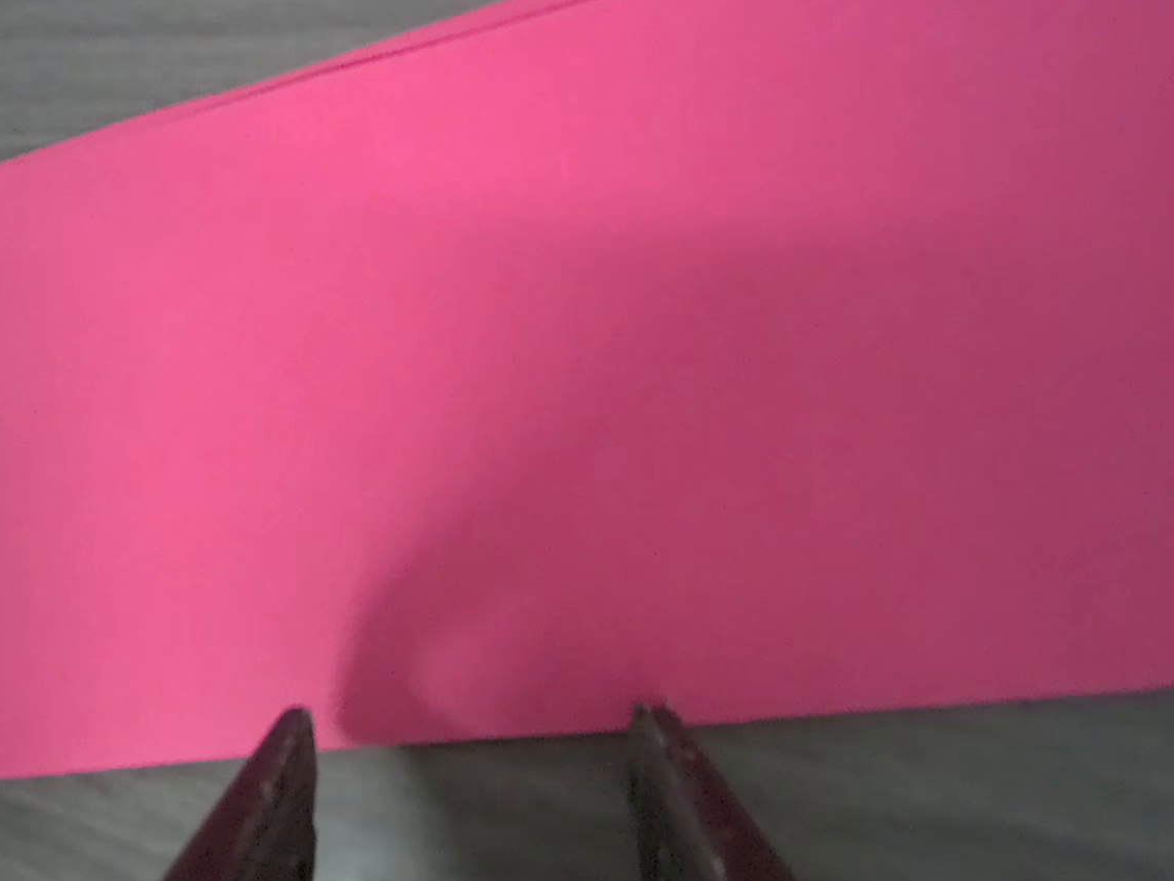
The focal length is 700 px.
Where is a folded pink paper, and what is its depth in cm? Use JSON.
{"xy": [503, 365], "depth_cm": 10.2}
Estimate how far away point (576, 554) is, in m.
0.10
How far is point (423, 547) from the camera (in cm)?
10.2
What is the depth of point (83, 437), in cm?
11.9
